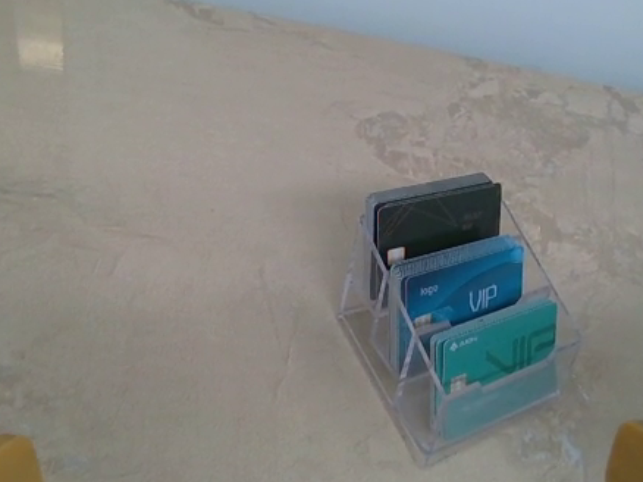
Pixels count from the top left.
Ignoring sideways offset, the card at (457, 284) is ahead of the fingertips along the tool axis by 19.4 centimetres.
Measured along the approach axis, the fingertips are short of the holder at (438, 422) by 14.4 centimetres.
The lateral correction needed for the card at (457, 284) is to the right.
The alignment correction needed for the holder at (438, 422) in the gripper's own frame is 6.0 centimetres right and 13.0 centimetres down.
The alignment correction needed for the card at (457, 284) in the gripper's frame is 7.4 centimetres right and 8.1 centimetres down.
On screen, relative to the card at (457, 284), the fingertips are lower.
